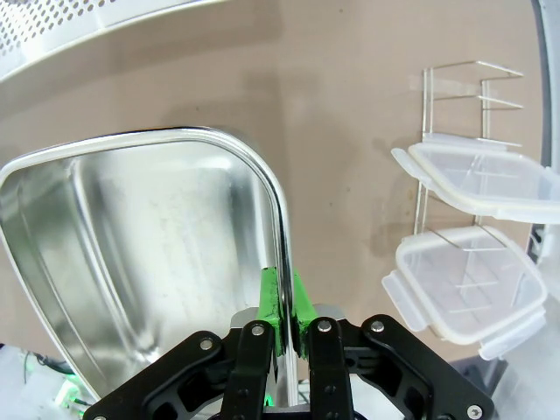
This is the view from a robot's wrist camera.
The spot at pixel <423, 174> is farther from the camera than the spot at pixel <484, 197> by 3.5 cm.
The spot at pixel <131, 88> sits 32.4 cm from the camera.
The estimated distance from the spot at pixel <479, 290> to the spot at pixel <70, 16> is 59.2 cm.
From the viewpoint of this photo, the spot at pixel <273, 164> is 35.3 cm away.
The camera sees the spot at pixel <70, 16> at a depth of 28.8 cm.
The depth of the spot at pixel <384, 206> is 36.9 cm.
